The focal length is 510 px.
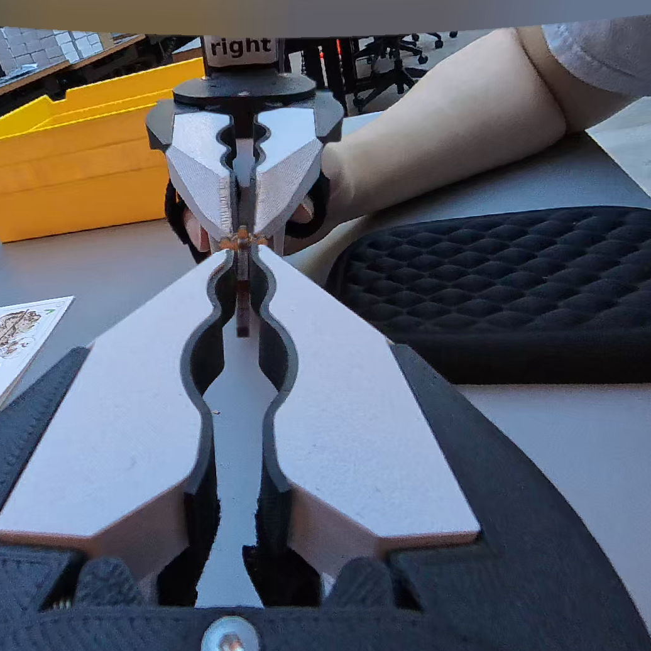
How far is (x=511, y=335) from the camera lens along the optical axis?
22.9 cm

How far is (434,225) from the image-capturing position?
0.315 m

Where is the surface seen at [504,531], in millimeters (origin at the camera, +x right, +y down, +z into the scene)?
(22, 26, 71)

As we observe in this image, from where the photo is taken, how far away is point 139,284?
35.4cm

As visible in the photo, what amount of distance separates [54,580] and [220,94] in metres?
0.224

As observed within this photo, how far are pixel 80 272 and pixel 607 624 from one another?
1.336 feet

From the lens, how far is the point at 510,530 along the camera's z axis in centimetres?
7.1

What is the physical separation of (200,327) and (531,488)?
6.1 centimetres

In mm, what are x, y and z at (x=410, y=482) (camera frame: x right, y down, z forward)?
(11, 21, 75)

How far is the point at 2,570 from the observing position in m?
0.057

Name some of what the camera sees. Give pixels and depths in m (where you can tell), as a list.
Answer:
- thin dark wooden strip (242, 303)
- black quilted cushion (545, 287): 0.252 m

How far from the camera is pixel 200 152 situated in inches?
7.18

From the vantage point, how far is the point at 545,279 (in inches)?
10.18

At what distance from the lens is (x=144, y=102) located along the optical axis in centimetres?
54.6
